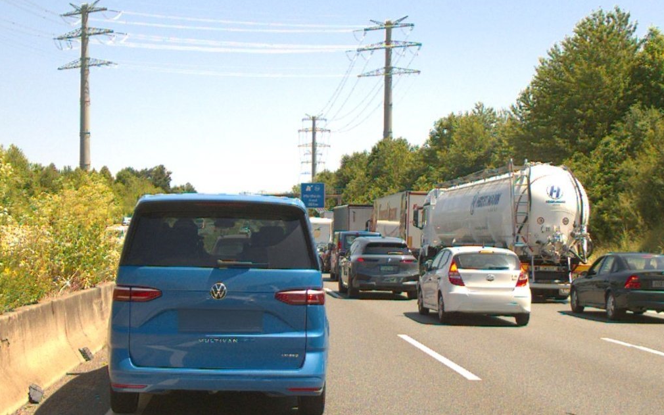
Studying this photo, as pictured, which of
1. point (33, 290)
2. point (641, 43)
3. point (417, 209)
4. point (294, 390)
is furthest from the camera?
point (641, 43)

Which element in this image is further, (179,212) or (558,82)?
(558,82)

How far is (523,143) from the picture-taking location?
7408 cm

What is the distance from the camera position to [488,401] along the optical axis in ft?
34.1

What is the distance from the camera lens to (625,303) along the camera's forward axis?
74.9 feet

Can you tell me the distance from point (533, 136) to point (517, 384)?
62565mm

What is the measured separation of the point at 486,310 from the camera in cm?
2054

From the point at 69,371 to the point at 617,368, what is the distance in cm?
680

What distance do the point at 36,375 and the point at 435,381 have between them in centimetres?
440

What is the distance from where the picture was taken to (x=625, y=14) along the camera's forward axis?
67.9 meters

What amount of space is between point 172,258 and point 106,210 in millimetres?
10434

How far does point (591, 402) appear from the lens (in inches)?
416

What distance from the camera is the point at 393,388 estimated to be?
37.2ft

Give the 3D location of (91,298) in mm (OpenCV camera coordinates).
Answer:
(-3325, 1194, 14458)

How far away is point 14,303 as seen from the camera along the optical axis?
9.87m

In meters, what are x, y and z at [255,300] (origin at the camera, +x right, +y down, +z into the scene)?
(-0.61, 0.71, 8.50)

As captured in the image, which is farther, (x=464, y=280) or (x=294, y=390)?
(x=464, y=280)

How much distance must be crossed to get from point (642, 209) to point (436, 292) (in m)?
36.8

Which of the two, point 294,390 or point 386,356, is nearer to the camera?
point 294,390

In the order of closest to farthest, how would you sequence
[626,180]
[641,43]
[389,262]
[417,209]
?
[389,262] < [417,209] < [626,180] < [641,43]

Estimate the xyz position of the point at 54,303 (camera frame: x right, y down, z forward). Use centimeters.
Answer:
(-312, 103, 1174)

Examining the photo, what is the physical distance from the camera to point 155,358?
27.6 feet

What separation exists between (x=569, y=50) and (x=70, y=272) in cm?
6146
